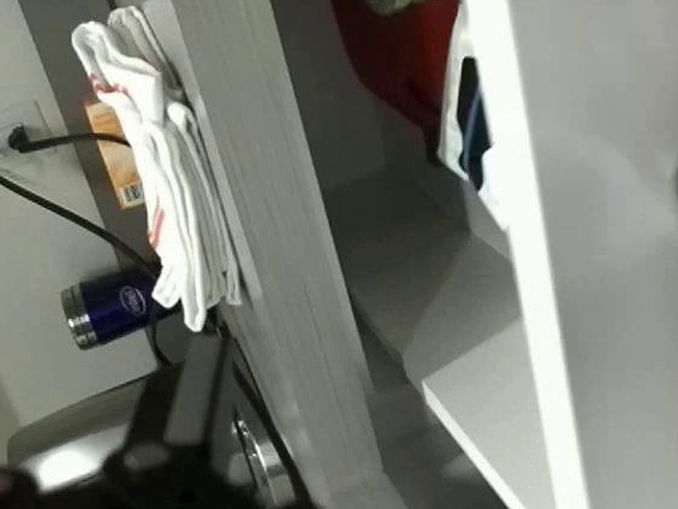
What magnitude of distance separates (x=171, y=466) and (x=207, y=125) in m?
0.322

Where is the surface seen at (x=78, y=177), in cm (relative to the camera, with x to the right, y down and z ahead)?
(-30.2, -8.9, 101.1)

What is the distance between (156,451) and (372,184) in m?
0.619

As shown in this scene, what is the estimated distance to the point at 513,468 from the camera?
423 millimetres

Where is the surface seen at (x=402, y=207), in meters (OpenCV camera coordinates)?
(0.048, -0.036, 0.680)

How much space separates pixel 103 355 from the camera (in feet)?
3.669

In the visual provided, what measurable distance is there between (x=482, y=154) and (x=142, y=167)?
0.671ft

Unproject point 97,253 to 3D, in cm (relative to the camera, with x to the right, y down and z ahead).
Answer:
(-29.5, -0.1, 106.7)

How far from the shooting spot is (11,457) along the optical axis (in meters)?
0.790

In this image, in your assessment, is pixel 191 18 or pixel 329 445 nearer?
pixel 191 18

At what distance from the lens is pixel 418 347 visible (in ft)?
1.715

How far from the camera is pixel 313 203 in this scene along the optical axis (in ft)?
1.437

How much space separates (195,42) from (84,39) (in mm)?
220

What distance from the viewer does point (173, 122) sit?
0.471 m

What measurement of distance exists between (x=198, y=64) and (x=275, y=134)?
49 millimetres

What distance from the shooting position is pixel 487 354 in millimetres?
502

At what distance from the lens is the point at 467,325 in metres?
0.529

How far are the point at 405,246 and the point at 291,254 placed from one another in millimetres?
198

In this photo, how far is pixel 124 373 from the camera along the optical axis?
44.83 inches
